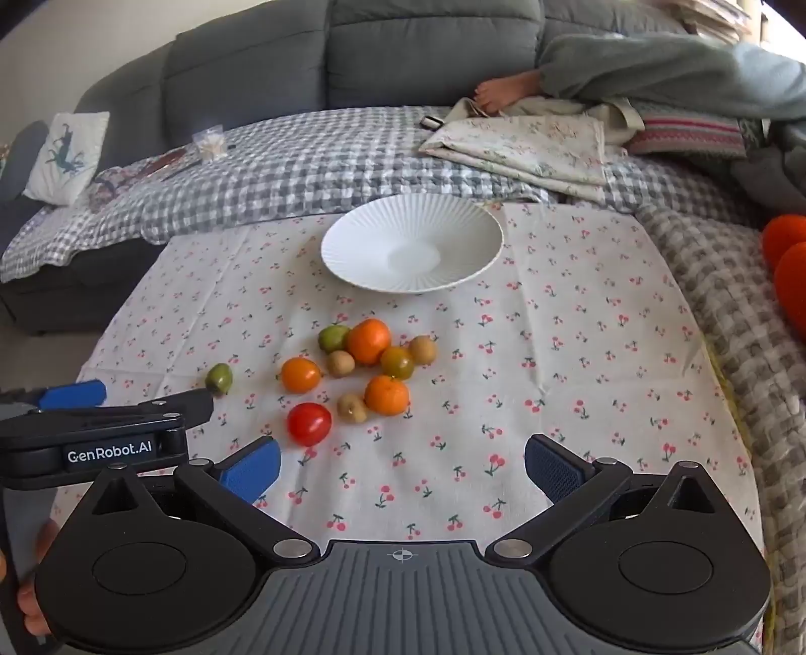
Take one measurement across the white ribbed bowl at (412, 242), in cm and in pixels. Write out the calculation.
Actual size ≈ 21.5 cm
Edge pixels: (321, 246), (503, 240)
Size in the image = √((503 - 321)² + (246 - 240)²) = 182 px
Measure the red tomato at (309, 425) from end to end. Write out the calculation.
Actual size ≈ 3.7 cm
Edge pixels: (309, 402), (309, 446)
Size in the image = 446 - 402 = 44 px
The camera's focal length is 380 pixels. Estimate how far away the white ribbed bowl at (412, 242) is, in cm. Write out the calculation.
Distance from the camera = focal length · actual size / size in the image = 380 · 21.5 / 182 = 44.9 cm
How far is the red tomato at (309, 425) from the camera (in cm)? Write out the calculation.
Distance from the camera = focal length · actual size / size in the image = 380 · 3.7 / 44 = 32.0 cm
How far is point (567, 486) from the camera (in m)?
0.10
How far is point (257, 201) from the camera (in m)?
0.56
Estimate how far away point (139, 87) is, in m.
0.83
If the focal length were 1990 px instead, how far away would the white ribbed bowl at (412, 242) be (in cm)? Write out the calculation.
Distance from the camera = focal length · actual size / size in the image = 1990 · 21.5 / 182 = 235.1 cm
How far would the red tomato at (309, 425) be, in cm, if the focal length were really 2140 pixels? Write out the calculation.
Distance from the camera = focal length · actual size / size in the image = 2140 · 3.7 / 44 = 180.0 cm
